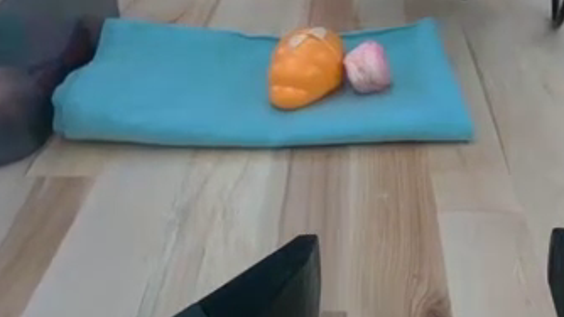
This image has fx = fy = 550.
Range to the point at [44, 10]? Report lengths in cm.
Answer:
The camera is 32.1 centimeters from the point at [44, 10].
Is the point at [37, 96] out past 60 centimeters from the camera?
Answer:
no
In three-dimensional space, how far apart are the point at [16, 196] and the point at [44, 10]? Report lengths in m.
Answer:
Straight line: 0.101 meters.
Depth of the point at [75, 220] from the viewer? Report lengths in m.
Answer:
Maybe 0.285 meters.
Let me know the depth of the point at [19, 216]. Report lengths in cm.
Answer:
Roughly 29.1 centimeters from the viewpoint.
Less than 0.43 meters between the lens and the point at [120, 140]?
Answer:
yes
